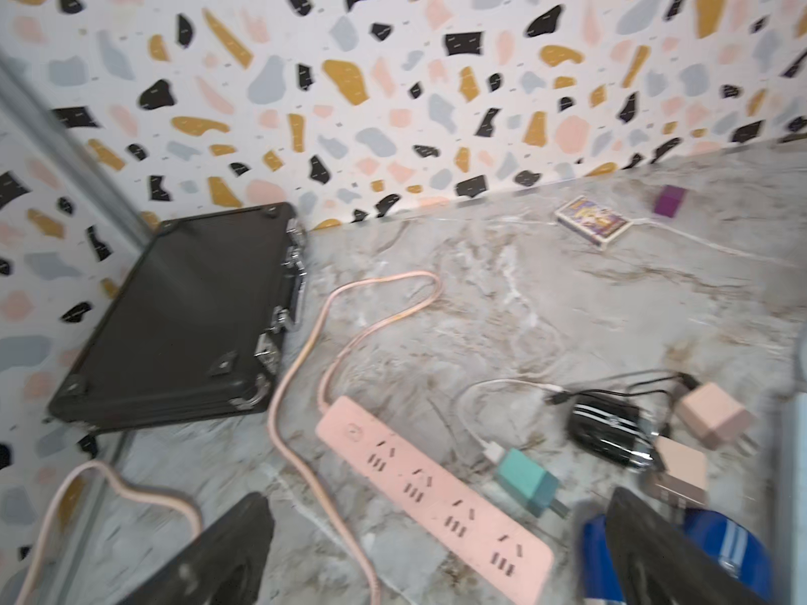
the connector at (525, 480) est. width	3.2 cm.
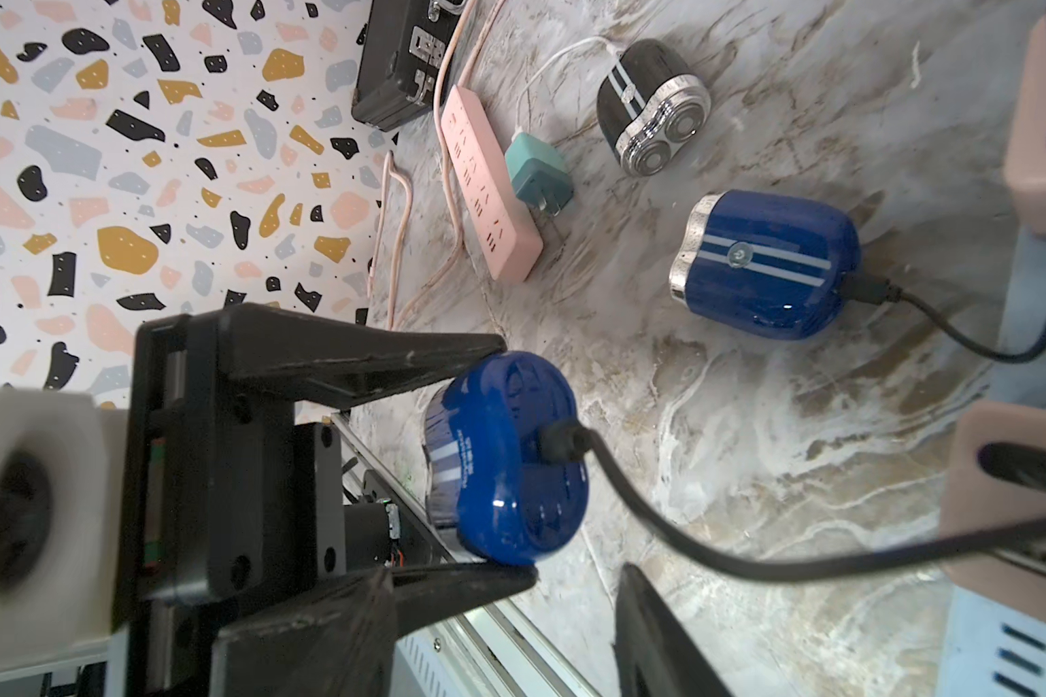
the teal charger at (535, 164) est. width	5.7 cm.
